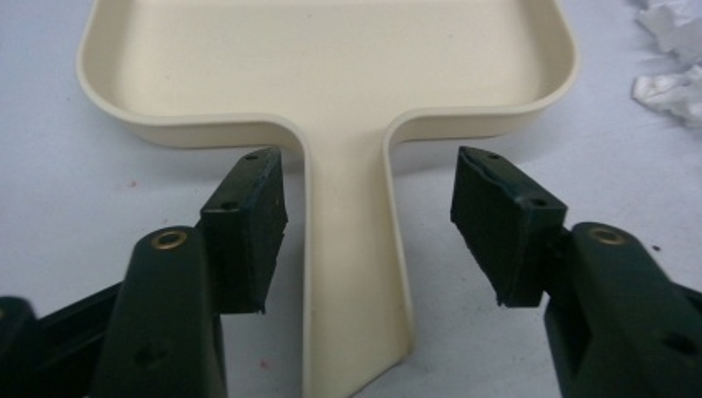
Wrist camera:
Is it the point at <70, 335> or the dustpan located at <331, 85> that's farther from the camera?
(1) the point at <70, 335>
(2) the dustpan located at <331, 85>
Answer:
2
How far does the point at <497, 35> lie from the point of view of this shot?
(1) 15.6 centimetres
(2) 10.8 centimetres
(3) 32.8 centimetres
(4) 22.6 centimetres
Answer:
1
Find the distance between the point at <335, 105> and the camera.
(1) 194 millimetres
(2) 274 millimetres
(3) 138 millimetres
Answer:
3
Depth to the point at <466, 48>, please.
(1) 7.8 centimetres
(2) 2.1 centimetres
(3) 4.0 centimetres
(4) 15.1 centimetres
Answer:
4
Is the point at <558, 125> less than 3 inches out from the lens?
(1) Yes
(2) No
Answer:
2
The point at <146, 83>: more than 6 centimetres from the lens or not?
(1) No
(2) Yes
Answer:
2
